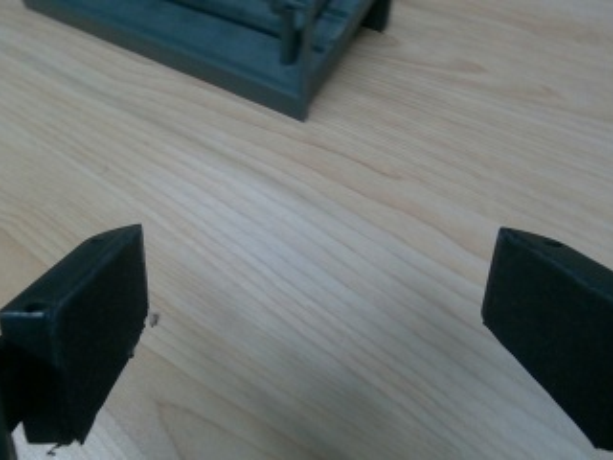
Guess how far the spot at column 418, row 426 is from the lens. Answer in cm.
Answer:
13.0
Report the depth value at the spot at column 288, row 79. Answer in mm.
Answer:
201
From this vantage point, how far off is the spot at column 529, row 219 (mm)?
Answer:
175
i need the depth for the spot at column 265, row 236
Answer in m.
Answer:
0.168
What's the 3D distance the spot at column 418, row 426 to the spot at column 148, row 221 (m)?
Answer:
0.126
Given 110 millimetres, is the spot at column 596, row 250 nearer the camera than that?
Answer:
No.
